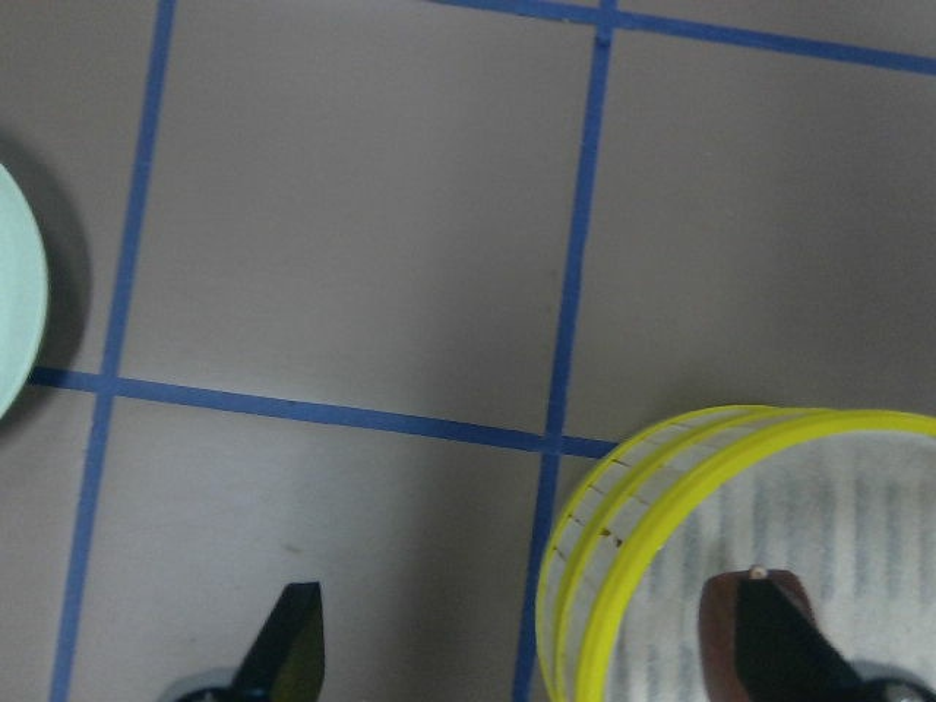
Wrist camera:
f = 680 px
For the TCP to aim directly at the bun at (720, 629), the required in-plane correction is 7.9 cm to the right and 5.4 cm down.
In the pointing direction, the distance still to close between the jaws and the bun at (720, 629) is 8.3 cm.
